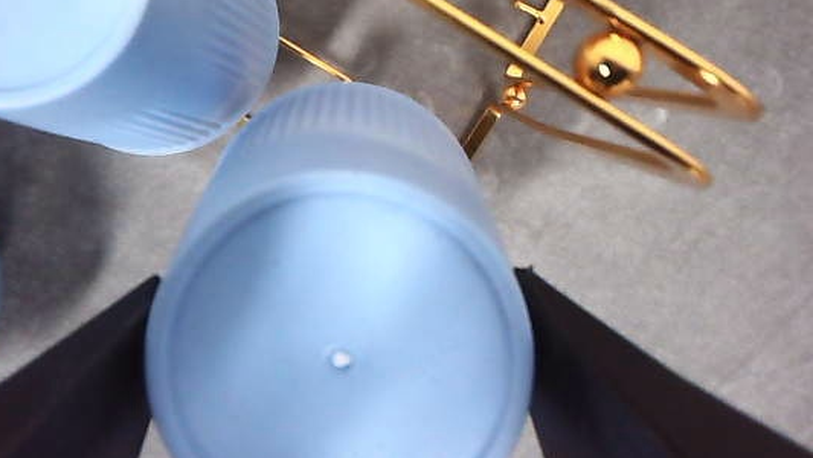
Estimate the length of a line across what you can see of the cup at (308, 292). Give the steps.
Physical size ≈ 5.2 cm
Opposite edges: (159, 292), (519, 292)
Apparent size = 519 − 159 = 360 px
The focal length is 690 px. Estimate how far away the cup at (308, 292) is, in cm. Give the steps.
Depth = focal length × physical size / apparent size = 690 × 5.2 / 360 = 10.0 cm
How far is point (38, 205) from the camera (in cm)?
28.1
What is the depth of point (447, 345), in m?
0.099
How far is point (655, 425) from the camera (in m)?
0.076
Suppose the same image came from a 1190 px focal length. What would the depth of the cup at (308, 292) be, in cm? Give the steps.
Depth = focal length × physical size / apparent size = 1190 × 5.2 / 360 = 17.2 cm
